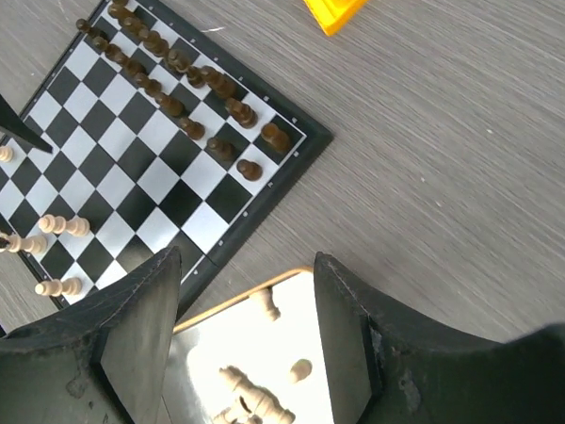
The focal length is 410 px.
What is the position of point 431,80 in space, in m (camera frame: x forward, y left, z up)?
(0.324, -0.115, 0.102)

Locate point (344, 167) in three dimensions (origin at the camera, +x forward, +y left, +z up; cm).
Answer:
(33.3, -4.9, 3.6)

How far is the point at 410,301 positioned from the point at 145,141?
0.26m

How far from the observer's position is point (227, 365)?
0.33m

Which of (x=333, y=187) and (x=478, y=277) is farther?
(x=333, y=187)

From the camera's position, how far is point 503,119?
12.12 inches

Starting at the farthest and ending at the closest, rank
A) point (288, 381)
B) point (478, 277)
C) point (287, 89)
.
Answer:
1. point (287, 89)
2. point (288, 381)
3. point (478, 277)

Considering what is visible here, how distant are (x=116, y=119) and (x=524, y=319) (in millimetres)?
373

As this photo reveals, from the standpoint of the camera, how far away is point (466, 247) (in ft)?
1.00

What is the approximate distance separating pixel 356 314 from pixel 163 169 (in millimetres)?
301

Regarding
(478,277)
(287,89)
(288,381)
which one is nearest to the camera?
(478,277)

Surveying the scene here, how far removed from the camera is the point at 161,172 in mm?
358

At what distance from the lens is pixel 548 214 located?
293mm

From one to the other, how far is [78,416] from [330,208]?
28.2cm

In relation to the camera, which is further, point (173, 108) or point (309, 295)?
point (173, 108)

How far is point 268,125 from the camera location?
31.2 centimetres

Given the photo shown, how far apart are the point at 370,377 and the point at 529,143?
0.28m

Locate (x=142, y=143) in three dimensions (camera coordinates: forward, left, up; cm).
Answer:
(36.7, 12.9, 6.3)

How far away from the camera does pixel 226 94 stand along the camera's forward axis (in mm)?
342

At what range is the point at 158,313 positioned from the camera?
11.3 centimetres

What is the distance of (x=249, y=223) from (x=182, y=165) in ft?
0.27

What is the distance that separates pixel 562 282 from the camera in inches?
11.27

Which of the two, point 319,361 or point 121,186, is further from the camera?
point 121,186
